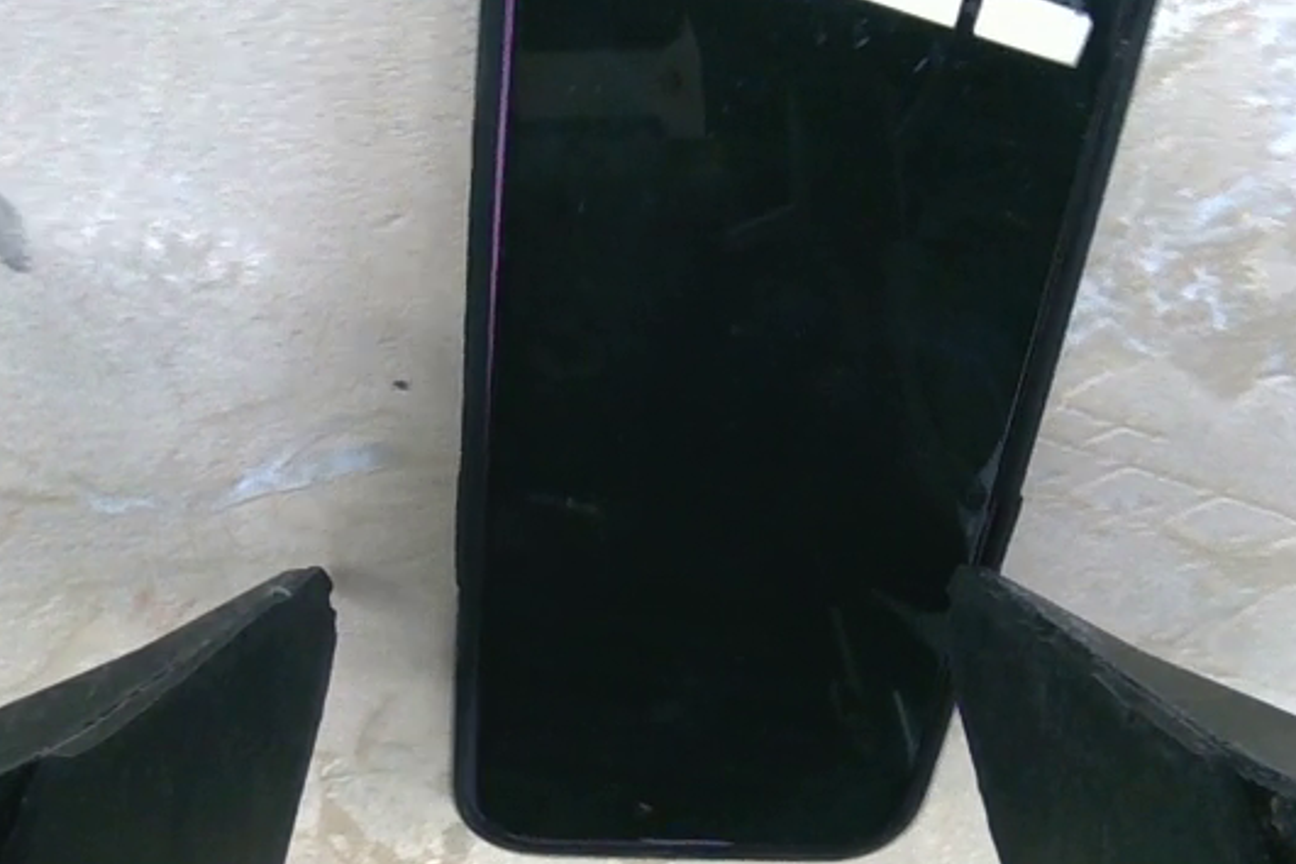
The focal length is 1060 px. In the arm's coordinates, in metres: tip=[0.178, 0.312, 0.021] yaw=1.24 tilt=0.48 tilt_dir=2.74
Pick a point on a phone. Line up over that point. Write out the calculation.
Phone: pixel (811, 50)
Going straight down, the gripper lands at: (630, 617)
Error right in the picture ≈ 0.021 m
Error up in the picture ≈ 0.079 m
Picture right, in the arm's axes = (cos(yaw), sin(yaw)) = (cos(1.24), sin(1.24)) = (0.325, 0.946)
Picture up, in the arm's axes = (-sin(yaw), cos(yaw)) = (-0.946, 0.325)
Move = error right × picture right + error up × picture up = 0.021 × (0.325, 0.946) + 0.079 × (-0.946, 0.325) = (-0.068, 0.046) m
Goal = tip + move = (0.178, 0.312) + (-0.068, 0.046) = (0.110, 0.358) m
Length of the move = √((-0.068)² + 0.046²) = 0.082 m
Lined up before moving (within 0.02 m)? 0.082 ≥ 0.02, so no
